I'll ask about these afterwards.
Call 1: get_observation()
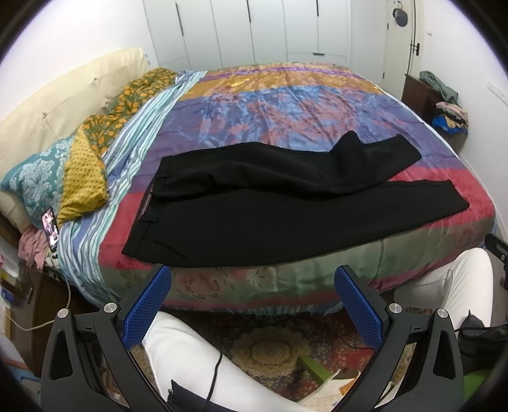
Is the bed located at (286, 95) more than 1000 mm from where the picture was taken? nope
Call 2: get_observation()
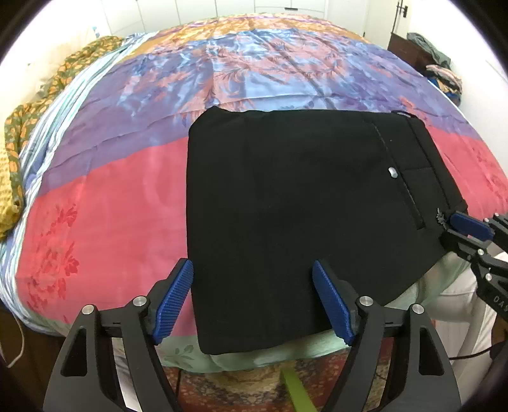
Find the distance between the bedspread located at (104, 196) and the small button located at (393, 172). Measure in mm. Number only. 351
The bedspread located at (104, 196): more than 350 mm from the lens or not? nope
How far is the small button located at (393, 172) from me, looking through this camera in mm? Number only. 151
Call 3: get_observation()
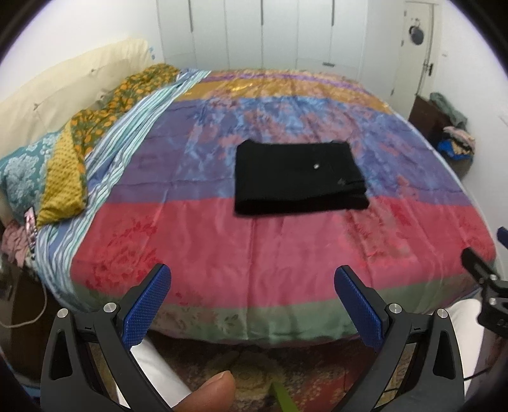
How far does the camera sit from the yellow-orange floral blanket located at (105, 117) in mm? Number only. 628
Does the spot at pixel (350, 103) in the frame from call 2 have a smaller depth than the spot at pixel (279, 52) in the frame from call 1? yep
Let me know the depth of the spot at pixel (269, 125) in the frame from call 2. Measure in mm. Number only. 187
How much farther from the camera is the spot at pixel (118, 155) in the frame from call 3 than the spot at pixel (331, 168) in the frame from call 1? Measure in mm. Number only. 108
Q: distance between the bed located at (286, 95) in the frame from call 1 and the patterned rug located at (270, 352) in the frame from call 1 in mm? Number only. 1118
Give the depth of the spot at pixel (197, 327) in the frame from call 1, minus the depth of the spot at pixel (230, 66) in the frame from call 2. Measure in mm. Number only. 315
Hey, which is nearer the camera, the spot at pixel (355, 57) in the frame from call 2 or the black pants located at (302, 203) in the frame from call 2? black pants located at (302, 203) in the frame from call 2
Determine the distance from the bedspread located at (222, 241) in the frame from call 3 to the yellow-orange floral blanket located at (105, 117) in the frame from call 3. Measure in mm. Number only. 822
